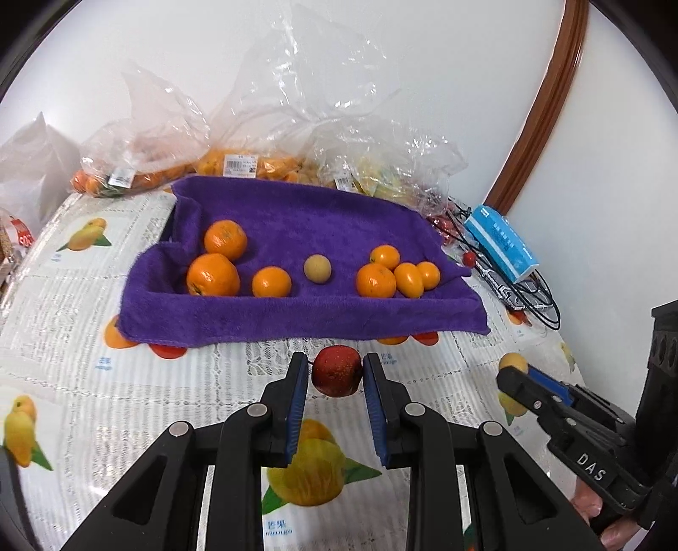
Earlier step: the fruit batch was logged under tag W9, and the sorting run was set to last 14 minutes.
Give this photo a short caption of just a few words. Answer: Gripper holding a red fruit
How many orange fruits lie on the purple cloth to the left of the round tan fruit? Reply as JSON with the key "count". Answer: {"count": 3}
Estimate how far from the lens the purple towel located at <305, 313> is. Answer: 19.9 centimetres, roughly.
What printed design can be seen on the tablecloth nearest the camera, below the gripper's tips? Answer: The tablecloth there is printed with a yellow mango and green leaves.
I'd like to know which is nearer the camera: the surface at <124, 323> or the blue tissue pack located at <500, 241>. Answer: The surface at <124, 323>, it seems.
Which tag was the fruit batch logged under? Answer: The fruit batch was logged under tag W9.
